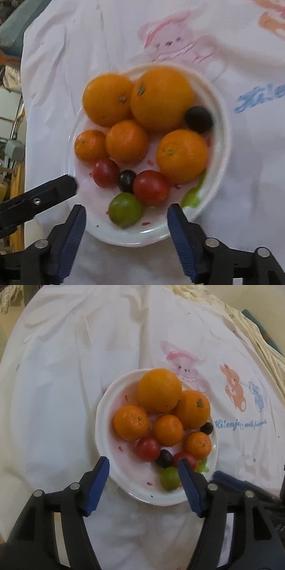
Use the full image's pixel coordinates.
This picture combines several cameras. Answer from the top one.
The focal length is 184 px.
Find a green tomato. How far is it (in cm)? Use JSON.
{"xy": [125, 210], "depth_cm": 16.0}
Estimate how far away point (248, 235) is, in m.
0.111
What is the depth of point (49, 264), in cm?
6.6
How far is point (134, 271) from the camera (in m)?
0.164
